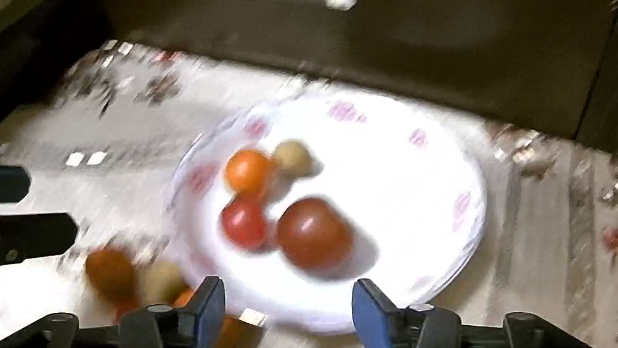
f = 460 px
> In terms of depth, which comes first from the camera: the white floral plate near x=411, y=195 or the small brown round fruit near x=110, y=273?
small brown round fruit
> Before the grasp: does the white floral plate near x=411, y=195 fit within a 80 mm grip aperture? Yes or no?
No
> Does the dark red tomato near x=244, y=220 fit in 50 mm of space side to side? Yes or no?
Yes
